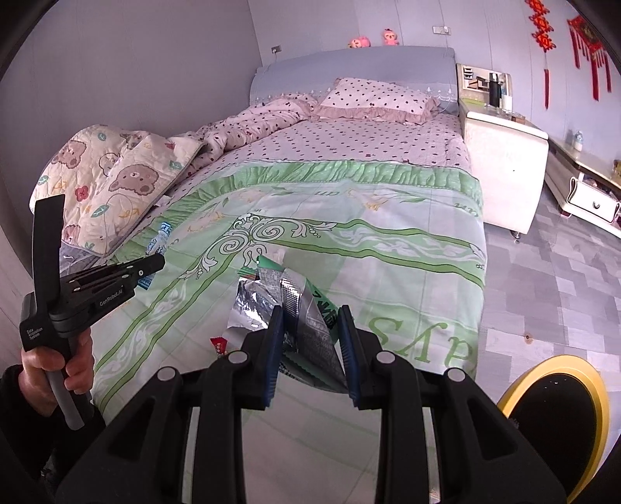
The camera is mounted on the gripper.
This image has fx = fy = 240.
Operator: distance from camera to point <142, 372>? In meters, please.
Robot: Its depth is about 0.285 meters.
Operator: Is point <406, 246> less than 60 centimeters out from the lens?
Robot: Yes.
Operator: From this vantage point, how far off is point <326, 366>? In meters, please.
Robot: I'd say 0.102 meters.
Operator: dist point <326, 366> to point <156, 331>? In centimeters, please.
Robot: That's roughly 39.1 centimeters.
